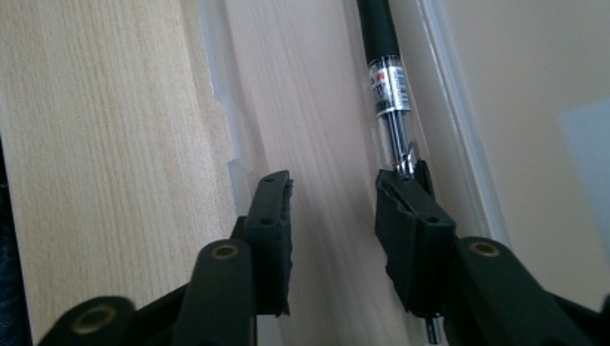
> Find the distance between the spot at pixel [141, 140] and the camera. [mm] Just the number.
118
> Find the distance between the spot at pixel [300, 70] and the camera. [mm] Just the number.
121
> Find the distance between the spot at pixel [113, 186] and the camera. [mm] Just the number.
116
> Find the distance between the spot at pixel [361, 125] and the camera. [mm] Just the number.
119
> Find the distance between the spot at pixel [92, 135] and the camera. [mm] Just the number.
118
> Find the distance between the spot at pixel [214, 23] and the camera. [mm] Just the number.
124
